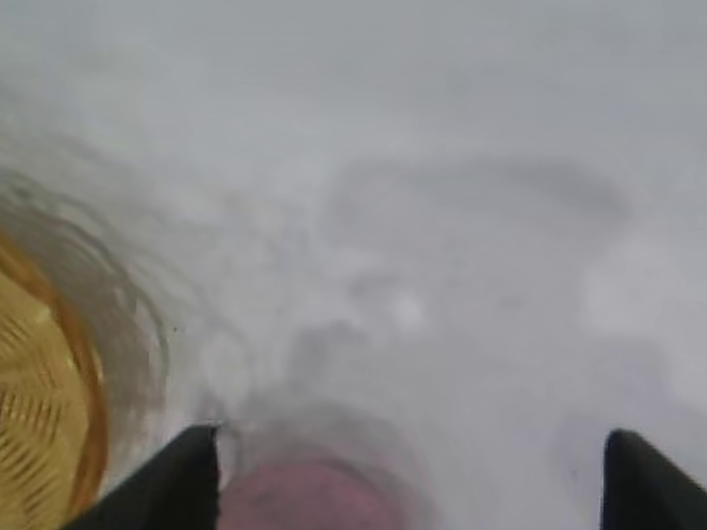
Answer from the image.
How far away from the viewer does the surface at x=453, y=52 sit? Roughly is fine. Spell it out. Nine inches.
Distance of the surface at x=121, y=430 from the lens? Roughly is fine. Spell it out. Nine inches.
What's the depth of the surface at x=188, y=14 in this frame? Roughly is fine. Spell it out. Ten inches.
Where along the depth axis is the surface at x=275, y=52, counting from the camera? Roughly is fine. Spell it out. Nine inches.
How long would a straight line from the surface at x=275, y=52 to the surface at x=453, y=52 be? Roughly is fine. Spell it out. Two inches.
Please give distance of the surface at x=188, y=14 from the surface at x=121, y=430. Roughly is fine. Spell it out. Five inches.
Find out if the surface at x=331, y=33 is farther than 4 inches from the camera
Write 1 for yes and 0 for no. 1
At what distance from the camera does the surface at x=163, y=223 appear? Roughly is fine. Spell it out. Nine inches.
